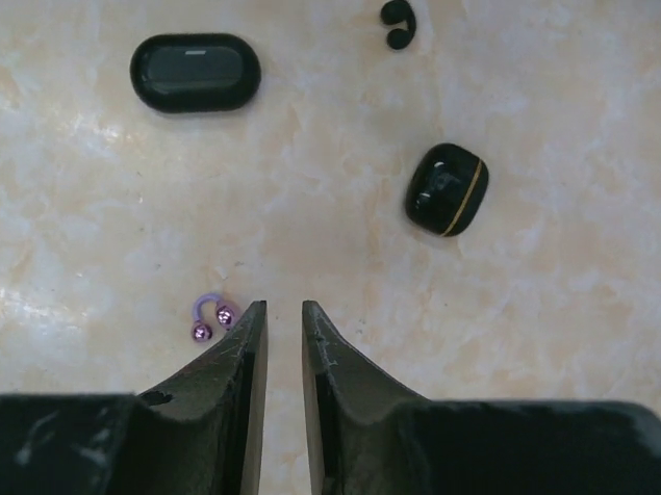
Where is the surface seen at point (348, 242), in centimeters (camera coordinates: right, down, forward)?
(1.0, -0.3, 28.0)

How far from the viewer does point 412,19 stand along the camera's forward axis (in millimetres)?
268

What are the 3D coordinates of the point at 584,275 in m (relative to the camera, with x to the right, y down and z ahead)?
(0.179, 0.020, 0.331)

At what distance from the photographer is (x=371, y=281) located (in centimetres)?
28.7

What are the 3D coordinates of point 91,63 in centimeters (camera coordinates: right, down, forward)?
(-12.7, -9.8, 22.9)

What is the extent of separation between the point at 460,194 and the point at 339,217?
0.072 m

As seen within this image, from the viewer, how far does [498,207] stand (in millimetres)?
306

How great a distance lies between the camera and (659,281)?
0.350 metres

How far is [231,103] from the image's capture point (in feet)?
0.771

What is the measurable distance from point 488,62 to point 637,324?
0.738 feet

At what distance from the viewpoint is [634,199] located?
0.335 m

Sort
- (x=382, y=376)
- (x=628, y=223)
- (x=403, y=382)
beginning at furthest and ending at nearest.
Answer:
(x=628, y=223) > (x=403, y=382) > (x=382, y=376)

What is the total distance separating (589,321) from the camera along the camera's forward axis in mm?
338

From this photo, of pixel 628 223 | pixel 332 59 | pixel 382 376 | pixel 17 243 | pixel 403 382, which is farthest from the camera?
pixel 628 223

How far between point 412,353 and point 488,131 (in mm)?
152

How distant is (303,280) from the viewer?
0.275m

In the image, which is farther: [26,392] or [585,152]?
[585,152]

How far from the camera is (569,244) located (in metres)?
0.325

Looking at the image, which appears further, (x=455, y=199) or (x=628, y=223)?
(x=628, y=223)

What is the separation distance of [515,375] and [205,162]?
0.256 metres

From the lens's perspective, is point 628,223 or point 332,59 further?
point 628,223

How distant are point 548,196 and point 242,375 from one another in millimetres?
284

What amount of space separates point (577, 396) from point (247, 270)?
0.262 metres
